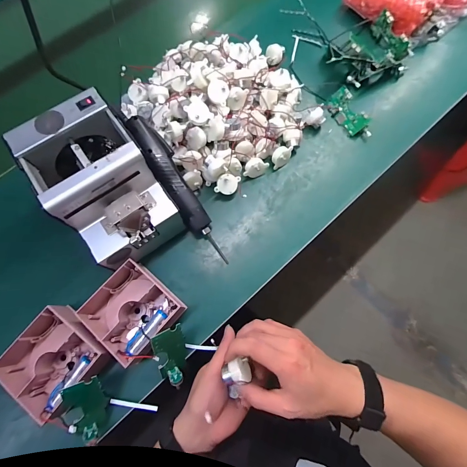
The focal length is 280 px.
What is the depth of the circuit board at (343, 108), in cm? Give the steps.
Edges: (337, 90), (369, 135)
Actual size across the line of sight ≈ 10.0 cm
Size in pixels = √((369 − 337)² + (135 − 90)²) = 55 px
Distance from the camera = focal length × actual size / size in pixels = 280 × 10.0 / 55 = 50.9 cm
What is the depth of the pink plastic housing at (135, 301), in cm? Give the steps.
Edges: (99, 342), (160, 281)
Actual size across the line of sight ≈ 12.3 cm
Size in pixels = √((160 − 99)² + (342 − 281)²) = 86 px
Distance from the camera = focal length × actual size / size in pixels = 280 × 12.3 / 86 = 40.0 cm
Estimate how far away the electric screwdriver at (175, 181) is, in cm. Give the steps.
Edges: (138, 117), (225, 262)
Actual size across the line of sight ≈ 25.7 cm
Size in pixels = √((225 − 138)² + (262 − 117)²) = 169 px
Distance from the camera = focal length × actual size / size in pixels = 280 × 25.7 / 169 = 42.6 cm
